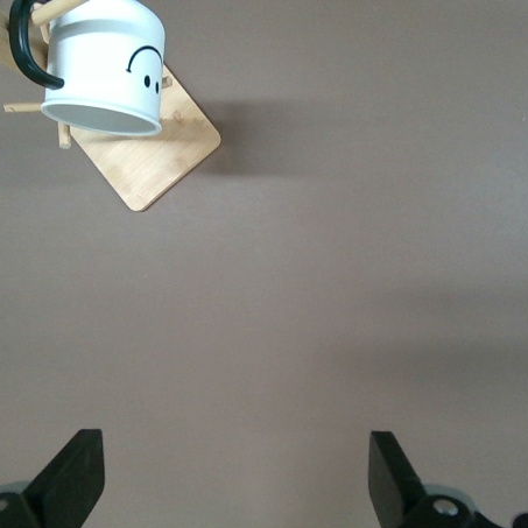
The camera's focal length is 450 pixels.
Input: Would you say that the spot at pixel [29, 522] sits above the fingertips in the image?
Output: No.
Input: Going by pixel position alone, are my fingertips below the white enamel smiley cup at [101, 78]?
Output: Yes.
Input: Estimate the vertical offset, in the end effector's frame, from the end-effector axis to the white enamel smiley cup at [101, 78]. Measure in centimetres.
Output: The gripper should go 19.8 centimetres up.
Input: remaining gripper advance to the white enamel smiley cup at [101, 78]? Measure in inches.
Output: 7.2 inches more.
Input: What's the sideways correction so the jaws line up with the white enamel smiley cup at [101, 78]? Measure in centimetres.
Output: From here, 11.0 centimetres to the left.
